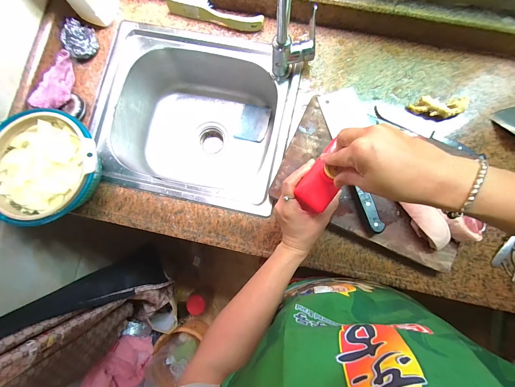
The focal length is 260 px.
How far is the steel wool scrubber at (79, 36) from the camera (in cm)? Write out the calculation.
Edge pixels: (78, 20), (78, 61)
Real span ≈ 9.5 cm
Span in the image = 61 - 20 = 41 px
Depth = focal length · real span / span in the image = 260 · 9.5 / 41 = 60.2 cm
